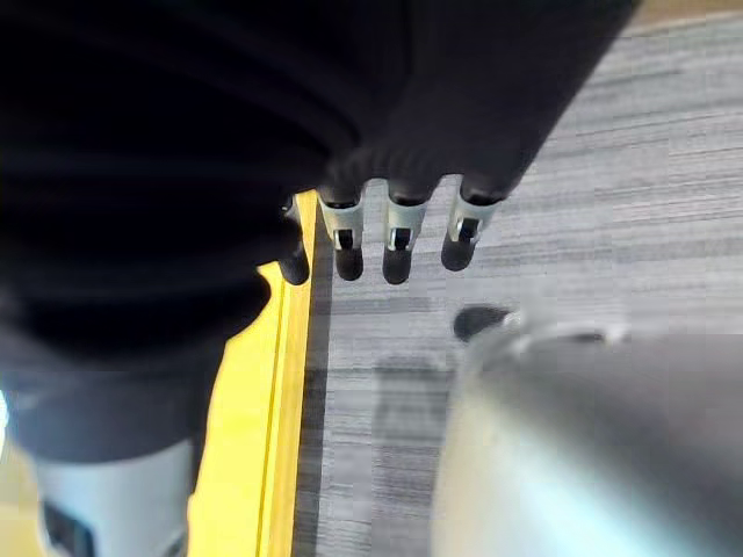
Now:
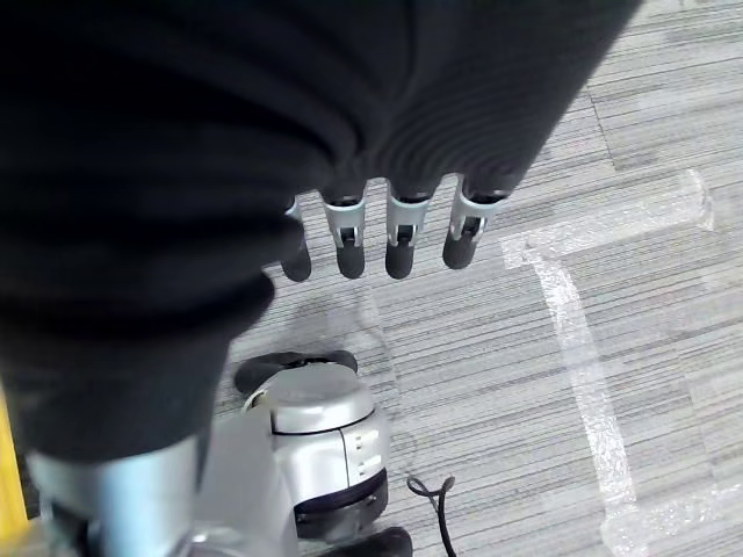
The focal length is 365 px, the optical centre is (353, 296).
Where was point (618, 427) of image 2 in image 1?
out of view
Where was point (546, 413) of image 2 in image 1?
out of view
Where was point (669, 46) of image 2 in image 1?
out of view
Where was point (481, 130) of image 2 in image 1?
on the gripper
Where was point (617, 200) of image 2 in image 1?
out of view
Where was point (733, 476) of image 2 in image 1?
out of view
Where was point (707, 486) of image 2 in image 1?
out of view
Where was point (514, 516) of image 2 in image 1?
out of view
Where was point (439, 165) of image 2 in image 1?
on the gripper
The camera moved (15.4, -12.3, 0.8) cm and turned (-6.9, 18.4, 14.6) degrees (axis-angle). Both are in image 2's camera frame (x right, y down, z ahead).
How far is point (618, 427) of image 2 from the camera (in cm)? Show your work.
Match in image 1: out of view, so can't triangulate
Depth by eye ~ 58.6 cm
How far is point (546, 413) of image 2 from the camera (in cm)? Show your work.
Match in image 1: out of view, so can't triangulate
Depth by eye ~ 58.5 cm
